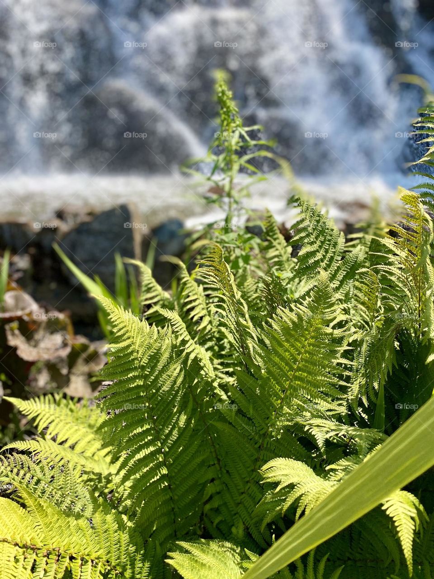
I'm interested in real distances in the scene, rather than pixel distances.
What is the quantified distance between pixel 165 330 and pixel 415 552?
2.11 feet

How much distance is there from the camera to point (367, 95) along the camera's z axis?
7.45 meters

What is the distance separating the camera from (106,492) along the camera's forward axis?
44.1 inches

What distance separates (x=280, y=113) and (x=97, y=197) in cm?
312

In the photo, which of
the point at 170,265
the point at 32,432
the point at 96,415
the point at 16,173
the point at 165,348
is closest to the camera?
the point at 165,348

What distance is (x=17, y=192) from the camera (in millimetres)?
6578

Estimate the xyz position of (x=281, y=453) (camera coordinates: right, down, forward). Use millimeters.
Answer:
(129, 329, 979)

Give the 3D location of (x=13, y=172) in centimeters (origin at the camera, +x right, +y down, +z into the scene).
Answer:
(-297, -171, 712)

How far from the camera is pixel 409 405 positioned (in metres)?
1.03

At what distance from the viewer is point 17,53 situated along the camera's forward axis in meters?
7.45

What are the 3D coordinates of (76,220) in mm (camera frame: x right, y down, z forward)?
(-1478, -721, 5145)

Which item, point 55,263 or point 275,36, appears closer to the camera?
point 55,263

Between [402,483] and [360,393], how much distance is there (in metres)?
0.42

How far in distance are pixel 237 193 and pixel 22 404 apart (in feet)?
4.24

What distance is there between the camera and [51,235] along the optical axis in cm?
502

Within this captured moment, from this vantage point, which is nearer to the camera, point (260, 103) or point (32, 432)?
point (32, 432)

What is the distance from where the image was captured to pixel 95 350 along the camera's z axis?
268 centimetres

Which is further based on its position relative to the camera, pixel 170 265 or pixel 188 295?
pixel 170 265

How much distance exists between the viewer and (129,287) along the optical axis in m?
4.70

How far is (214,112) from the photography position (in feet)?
24.6

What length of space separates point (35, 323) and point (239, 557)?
2.02m

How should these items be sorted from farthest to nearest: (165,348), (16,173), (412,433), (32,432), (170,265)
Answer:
1. (16,173)
2. (170,265)
3. (32,432)
4. (165,348)
5. (412,433)

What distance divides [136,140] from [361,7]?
4156 millimetres
